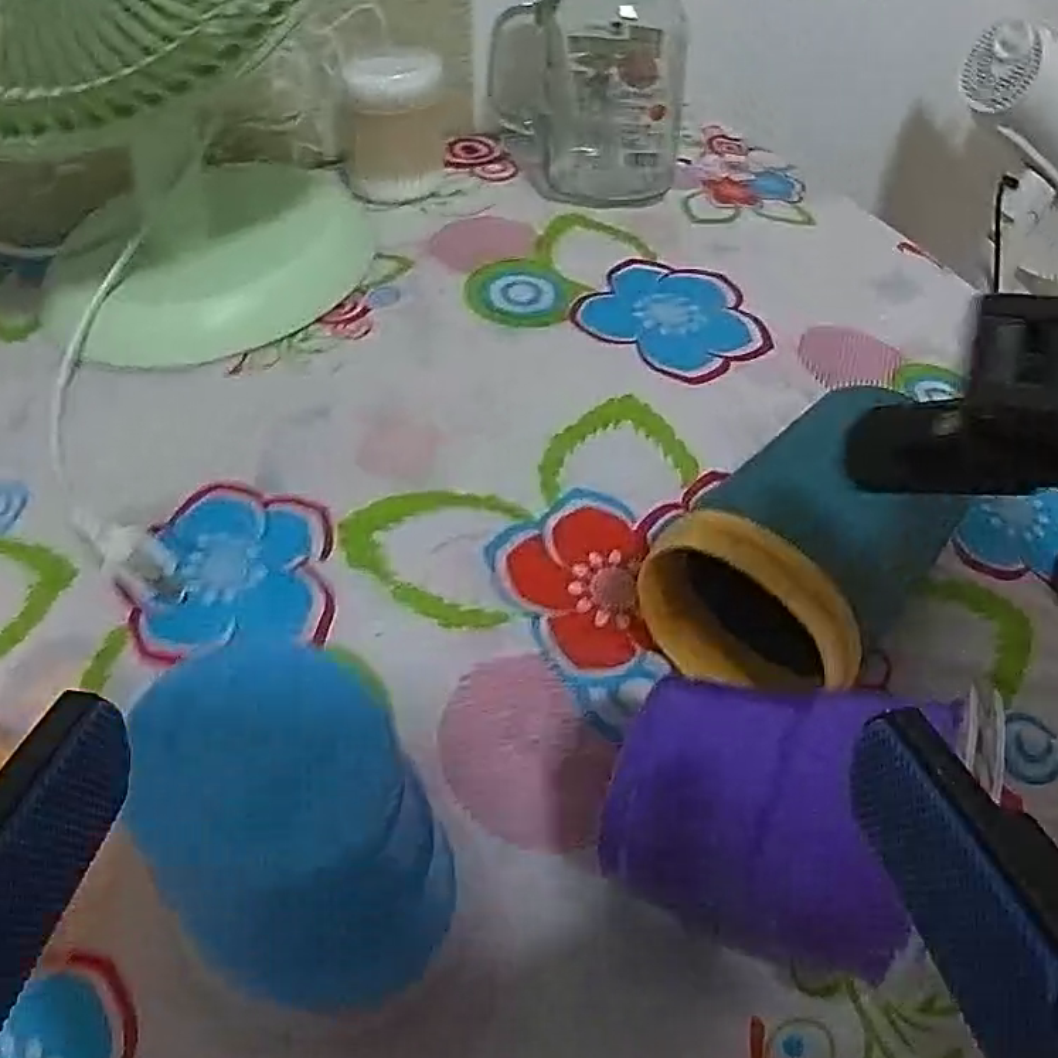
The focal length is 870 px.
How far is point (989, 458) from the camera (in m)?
0.14
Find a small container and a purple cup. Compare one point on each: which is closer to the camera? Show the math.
Small container: pixel (393, 123), depth: about 44.4 cm
Purple cup: pixel (748, 829), depth: about 15.9 cm
Depths: 15.9 < 44.4
Answer: purple cup
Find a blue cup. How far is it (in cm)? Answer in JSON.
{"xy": [281, 829], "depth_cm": 13.5}
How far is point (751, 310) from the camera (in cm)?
38.5
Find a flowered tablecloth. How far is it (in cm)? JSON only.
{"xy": [473, 368], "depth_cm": 35.6}
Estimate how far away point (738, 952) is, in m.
0.18
